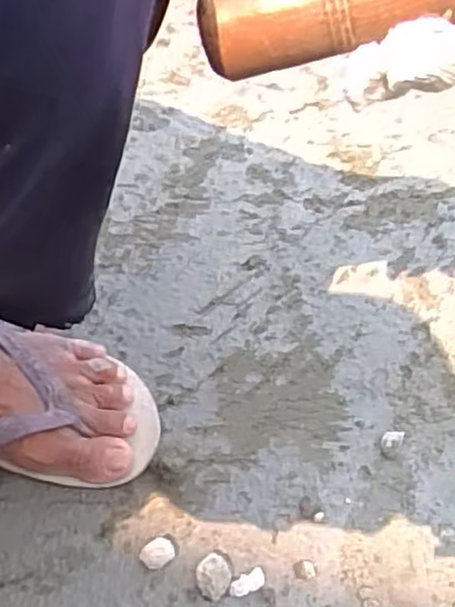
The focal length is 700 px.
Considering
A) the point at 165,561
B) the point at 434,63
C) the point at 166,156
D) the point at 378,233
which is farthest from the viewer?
the point at 166,156

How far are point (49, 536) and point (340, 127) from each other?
15.74 inches

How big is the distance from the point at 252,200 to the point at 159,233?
8.0 cm

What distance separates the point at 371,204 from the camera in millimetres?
566

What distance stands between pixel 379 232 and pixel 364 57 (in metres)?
0.333

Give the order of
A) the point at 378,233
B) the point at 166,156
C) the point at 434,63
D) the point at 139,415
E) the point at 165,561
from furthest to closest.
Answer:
1. the point at 166,156
2. the point at 378,233
3. the point at 139,415
4. the point at 165,561
5. the point at 434,63

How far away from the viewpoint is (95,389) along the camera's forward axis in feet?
1.612

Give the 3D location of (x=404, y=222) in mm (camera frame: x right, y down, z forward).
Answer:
(141, -64, 553)

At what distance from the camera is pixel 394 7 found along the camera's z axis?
0.219 metres

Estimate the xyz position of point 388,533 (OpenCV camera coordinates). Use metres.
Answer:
(0.106, 0.152, 0.443)

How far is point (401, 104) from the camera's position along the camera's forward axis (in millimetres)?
613

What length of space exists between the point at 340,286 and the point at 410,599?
0.232 m

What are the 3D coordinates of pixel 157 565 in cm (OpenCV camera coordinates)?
(-4.5, 16.9, 44.2)

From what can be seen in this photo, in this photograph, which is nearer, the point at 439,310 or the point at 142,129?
the point at 439,310

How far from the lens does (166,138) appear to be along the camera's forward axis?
24.60 inches

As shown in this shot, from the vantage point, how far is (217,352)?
520 millimetres

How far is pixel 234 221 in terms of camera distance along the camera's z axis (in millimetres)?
574

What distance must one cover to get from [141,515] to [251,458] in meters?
0.083

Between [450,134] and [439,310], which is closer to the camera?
[439,310]

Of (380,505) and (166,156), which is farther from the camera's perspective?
(166,156)

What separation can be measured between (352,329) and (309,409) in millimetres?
71

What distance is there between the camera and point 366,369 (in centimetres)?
49.9

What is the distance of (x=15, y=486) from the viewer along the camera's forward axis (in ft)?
1.602
